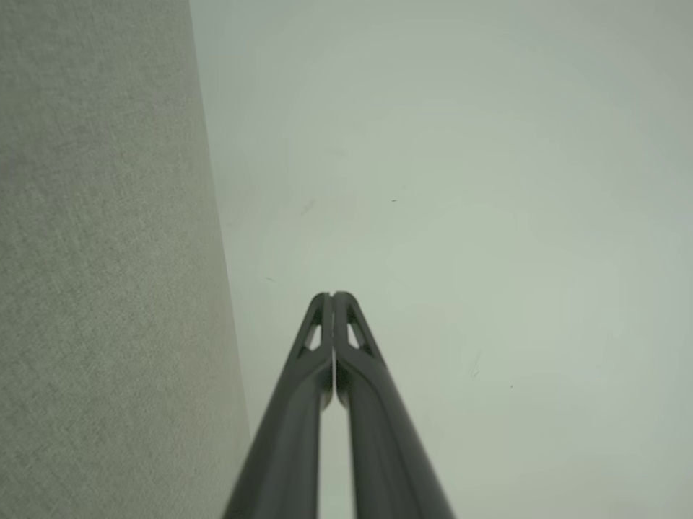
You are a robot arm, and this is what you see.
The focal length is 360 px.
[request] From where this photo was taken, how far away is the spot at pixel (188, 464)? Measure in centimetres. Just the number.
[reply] 26.9
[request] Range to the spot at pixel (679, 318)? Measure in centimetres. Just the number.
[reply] 73.2
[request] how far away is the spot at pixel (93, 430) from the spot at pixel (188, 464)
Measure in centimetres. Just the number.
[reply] 12.9
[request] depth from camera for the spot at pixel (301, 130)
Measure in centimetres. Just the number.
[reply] 56.7
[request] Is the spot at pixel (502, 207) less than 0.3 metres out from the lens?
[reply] no
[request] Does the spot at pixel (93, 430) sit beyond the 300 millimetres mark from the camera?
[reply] no
